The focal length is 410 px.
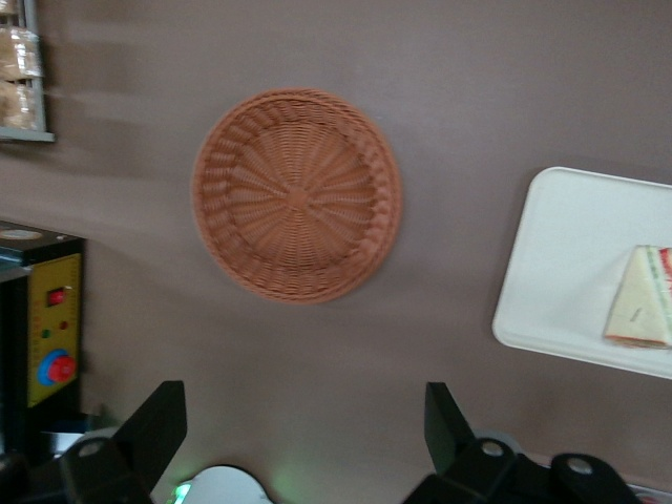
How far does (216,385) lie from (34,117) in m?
0.502

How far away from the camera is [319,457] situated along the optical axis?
69.7 centimetres

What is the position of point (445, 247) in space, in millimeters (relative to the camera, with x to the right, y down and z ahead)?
(157, -15, 598)

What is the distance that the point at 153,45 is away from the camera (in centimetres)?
59.5

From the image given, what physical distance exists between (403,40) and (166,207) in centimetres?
43.1

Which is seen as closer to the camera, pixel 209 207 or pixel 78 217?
pixel 209 207

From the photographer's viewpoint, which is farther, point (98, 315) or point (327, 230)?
point (98, 315)

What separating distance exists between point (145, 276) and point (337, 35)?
0.479 m

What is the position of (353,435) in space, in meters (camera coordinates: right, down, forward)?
(0.024, 0.298, 0.680)

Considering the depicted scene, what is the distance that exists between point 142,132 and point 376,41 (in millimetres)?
375

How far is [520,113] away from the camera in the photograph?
1.801 ft

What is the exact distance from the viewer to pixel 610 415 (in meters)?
0.614

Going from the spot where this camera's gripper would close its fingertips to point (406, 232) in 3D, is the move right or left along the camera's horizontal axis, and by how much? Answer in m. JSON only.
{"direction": "right", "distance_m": 0.112}

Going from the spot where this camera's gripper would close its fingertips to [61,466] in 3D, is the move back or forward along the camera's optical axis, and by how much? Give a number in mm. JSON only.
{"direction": "back", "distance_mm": 64}

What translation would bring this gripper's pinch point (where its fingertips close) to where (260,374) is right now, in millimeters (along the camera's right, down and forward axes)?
(-118, 143, 517)

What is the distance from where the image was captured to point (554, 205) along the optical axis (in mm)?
564

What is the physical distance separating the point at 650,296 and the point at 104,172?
83.8 cm

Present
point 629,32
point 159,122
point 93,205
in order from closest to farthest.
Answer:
point 629,32 → point 159,122 → point 93,205

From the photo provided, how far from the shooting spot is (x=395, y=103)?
1.859ft

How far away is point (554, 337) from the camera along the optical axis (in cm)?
60.1

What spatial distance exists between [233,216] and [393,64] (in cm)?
31.6

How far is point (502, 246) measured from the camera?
0.587 metres

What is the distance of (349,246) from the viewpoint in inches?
23.66

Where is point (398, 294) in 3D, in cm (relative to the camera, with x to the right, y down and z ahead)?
(9.1, 5.6, 62.1)

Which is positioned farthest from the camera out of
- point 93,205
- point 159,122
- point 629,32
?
point 93,205

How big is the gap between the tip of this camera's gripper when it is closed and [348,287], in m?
0.413
